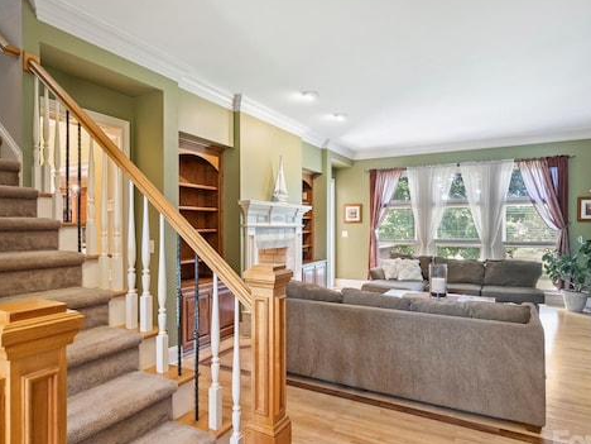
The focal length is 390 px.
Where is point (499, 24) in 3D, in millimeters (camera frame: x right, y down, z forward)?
(1555, -1505, 3137)

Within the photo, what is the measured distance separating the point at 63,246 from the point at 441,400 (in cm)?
287

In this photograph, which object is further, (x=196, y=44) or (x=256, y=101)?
(x=256, y=101)

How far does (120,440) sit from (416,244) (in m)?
6.78

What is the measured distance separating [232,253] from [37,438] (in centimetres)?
407

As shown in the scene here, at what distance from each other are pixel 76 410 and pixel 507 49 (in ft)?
13.5

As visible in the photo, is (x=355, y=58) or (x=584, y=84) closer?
(x=355, y=58)

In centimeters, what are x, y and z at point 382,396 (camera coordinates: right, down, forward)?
(69, 141, 317)

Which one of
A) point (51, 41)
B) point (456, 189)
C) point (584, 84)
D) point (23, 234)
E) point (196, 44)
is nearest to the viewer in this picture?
point (23, 234)

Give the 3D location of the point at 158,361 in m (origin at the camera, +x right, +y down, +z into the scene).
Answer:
(-0.74, 0.75, 2.07)

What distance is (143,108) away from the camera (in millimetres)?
3792

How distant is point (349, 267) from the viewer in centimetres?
837

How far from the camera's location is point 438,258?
6730 millimetres

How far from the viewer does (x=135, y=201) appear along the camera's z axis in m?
3.70

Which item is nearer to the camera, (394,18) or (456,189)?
(394,18)

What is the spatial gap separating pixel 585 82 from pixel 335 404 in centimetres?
429

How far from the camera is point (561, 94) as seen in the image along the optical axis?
4.79 m

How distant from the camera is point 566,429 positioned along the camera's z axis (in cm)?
272

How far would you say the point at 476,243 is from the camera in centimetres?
723

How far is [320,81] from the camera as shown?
14.0ft

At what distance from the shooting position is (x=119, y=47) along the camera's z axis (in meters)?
3.26

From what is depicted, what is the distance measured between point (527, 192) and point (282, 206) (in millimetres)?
4376

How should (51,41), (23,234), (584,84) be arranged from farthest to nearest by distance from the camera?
(584,84)
(51,41)
(23,234)
